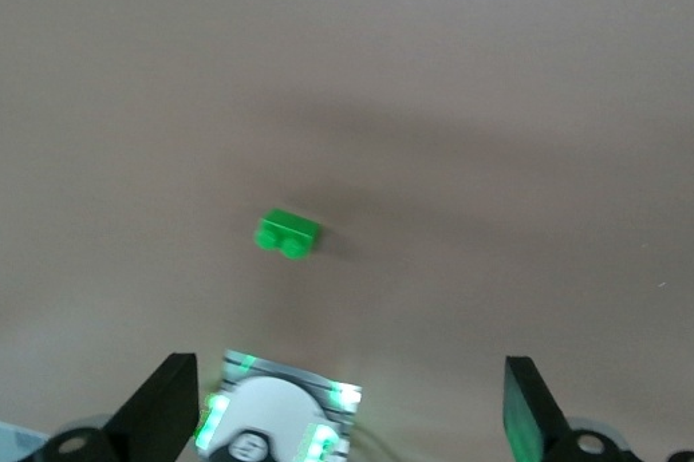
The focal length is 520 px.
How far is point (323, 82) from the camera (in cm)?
58.7
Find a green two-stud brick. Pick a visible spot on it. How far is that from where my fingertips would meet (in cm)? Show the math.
Where the fingertips would meet: pixel (353, 366), depth ≈ 16.4 cm
Green two-stud brick: pixel (288, 232), depth ≈ 61.1 cm
Ahead = object depth − fingertip depth = 61.1 − 16.4 = 44.7 cm
Right of the fingertips ≈ -10.4 cm
Down from the fingertips ≈ 1.0 cm
Straight-line distance = √(ahead² + right² + down²) = √(44.7² + (-10.4)² + 1.0²) = 45.9 cm
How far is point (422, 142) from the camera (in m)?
0.593
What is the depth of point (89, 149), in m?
0.662
